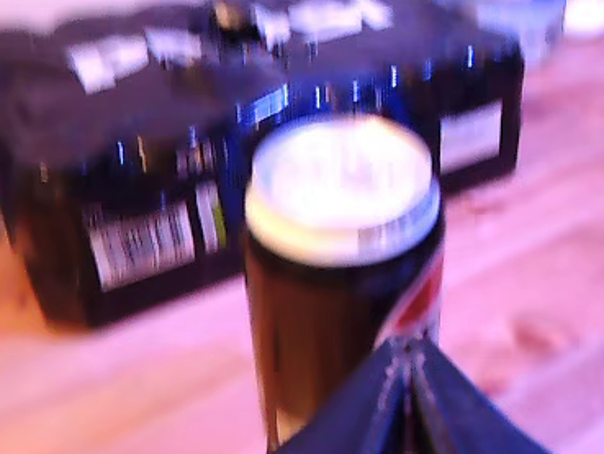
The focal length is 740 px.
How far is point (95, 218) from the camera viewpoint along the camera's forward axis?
0.457 metres

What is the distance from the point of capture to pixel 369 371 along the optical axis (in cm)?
11.6

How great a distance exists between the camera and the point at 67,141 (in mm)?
462

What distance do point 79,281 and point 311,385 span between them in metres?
0.279

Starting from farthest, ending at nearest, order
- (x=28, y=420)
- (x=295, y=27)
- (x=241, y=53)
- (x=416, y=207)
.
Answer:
(x=295, y=27) → (x=241, y=53) → (x=28, y=420) → (x=416, y=207)

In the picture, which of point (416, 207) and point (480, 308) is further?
point (480, 308)

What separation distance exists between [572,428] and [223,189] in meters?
0.259

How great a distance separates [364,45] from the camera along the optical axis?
56.8 centimetres

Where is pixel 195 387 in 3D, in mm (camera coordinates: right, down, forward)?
(-63, 96, 458)

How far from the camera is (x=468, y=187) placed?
23.66 inches

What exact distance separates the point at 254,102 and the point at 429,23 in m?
0.193

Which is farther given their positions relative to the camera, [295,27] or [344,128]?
[295,27]

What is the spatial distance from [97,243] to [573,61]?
587 millimetres

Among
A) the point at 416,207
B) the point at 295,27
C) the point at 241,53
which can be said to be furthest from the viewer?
the point at 295,27

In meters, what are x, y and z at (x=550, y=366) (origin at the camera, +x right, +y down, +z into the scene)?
(0.155, 0.087, 0.453)

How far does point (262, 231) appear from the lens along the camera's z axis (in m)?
0.213

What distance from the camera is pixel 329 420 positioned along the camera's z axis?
0.100 m

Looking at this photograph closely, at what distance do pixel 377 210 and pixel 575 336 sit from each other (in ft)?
1.043

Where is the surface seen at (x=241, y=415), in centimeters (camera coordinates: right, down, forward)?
(-3.4, 10.8, 43.8)

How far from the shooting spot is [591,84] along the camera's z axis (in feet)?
2.502

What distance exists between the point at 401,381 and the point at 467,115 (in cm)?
47.3

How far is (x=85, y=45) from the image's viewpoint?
1.890 ft

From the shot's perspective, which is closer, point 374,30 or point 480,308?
point 480,308
